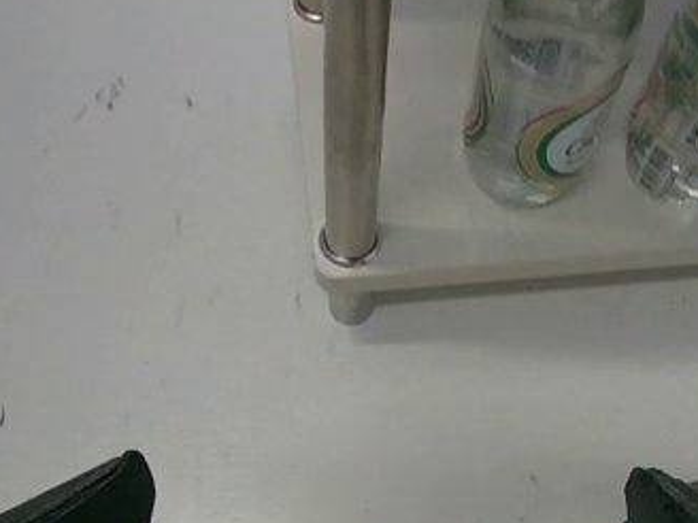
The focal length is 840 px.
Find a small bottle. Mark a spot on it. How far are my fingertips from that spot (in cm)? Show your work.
Where the fingertips would meet: at (385, 482), depth ≈ 14.9 cm
Small bottle: at (564, 11), depth ≈ 32.2 cm
Forward = object depth - fingertip depth = 32.2 - 14.9 = 17.3 cm
Right of the fingertips ≈ 6.3 cm
Down from the fingertips ≈ -16.3 cm
Straight-line distance = sqrt(forward^2 + right^2 + down^2) = sqrt(17.3^2 + 6.3^2 + (-16.3)^2) = 24.6 cm
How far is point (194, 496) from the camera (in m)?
0.423
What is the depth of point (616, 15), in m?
0.327
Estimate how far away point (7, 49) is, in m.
0.522
